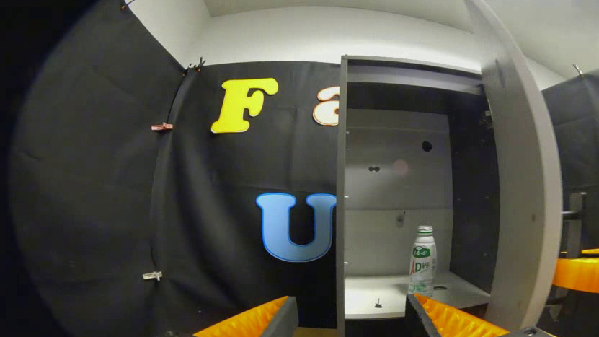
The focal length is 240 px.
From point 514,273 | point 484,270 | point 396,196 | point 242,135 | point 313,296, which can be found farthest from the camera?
point 242,135

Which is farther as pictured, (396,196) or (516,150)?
(396,196)

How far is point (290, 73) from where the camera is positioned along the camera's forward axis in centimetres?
103.3

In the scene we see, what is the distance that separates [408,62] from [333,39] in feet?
2.806

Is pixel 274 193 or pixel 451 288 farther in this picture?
pixel 274 193

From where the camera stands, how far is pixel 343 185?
0.409 m

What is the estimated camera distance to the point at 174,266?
2.630ft

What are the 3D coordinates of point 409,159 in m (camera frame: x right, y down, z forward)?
(0.343, -0.036, 0.663)

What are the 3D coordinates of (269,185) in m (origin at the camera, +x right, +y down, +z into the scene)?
(-0.115, 0.073, 0.877)

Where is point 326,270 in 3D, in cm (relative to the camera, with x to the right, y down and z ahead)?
(8.7, 42.6, 77.4)

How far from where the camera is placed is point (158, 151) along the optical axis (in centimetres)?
90.5

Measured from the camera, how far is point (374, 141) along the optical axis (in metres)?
0.696

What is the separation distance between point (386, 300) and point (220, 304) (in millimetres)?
738

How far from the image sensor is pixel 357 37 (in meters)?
1.108

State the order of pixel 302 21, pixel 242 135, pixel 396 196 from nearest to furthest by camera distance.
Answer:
pixel 396 196
pixel 242 135
pixel 302 21

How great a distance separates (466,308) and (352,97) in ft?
2.146

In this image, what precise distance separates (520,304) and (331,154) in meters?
0.829

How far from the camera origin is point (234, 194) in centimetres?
88.0

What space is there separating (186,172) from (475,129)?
104.0 cm

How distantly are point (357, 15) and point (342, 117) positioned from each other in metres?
1.353

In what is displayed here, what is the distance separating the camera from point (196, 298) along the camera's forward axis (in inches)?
30.62

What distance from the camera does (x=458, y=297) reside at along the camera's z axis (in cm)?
34.1

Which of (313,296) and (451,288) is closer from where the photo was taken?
(451,288)
